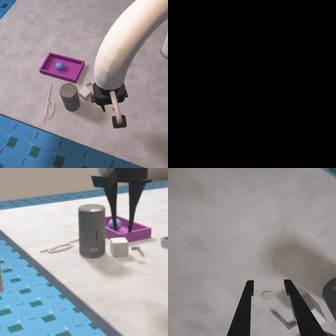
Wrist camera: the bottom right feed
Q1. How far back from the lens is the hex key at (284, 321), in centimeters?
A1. 28cm

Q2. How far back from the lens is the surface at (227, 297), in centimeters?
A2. 27cm

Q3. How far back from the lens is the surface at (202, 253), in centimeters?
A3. 24cm

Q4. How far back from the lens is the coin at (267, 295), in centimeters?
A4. 26cm

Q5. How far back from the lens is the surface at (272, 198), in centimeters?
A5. 20cm

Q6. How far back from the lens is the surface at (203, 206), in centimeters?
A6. 21cm

